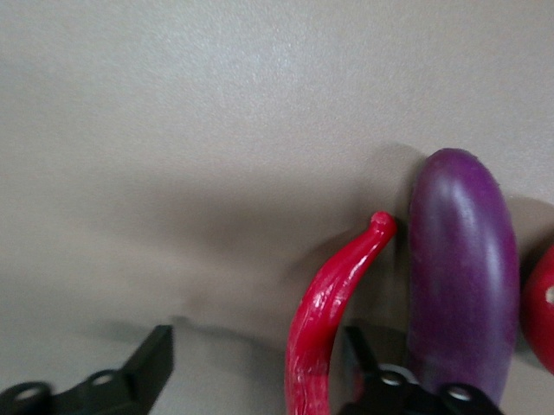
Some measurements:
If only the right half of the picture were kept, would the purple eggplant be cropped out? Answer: No.
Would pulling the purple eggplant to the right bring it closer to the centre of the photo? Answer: No.
